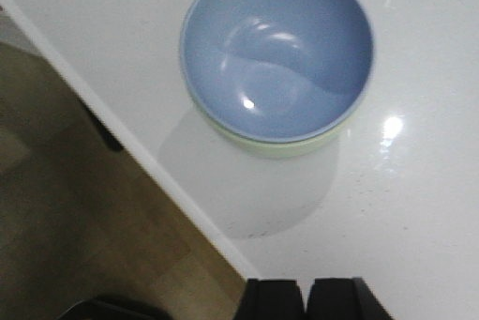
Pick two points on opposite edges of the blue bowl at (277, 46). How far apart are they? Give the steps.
Actual size: about 13.2 cm
Edge pixels: (181, 59), (371, 59)
Apparent size = 371 - 181 = 190 px
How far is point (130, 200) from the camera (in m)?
1.153
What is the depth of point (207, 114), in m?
0.306
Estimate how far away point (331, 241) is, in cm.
34.5
